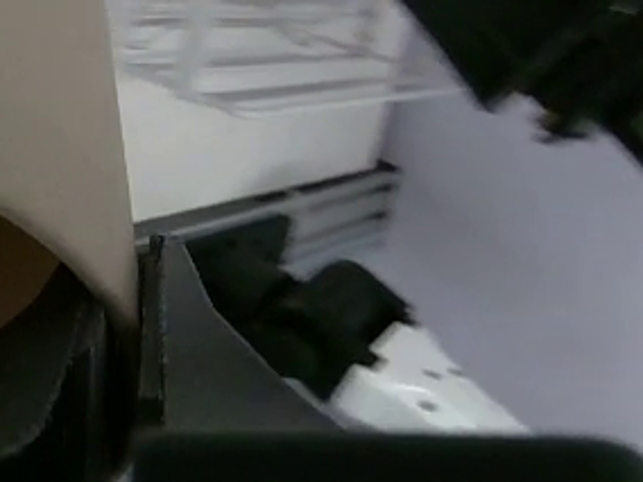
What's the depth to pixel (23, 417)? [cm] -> Around 7.3 cm
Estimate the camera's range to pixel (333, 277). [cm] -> Around 61.6 cm
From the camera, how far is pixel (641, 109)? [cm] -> Around 39.3 cm
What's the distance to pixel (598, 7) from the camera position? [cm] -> Around 37.1 cm
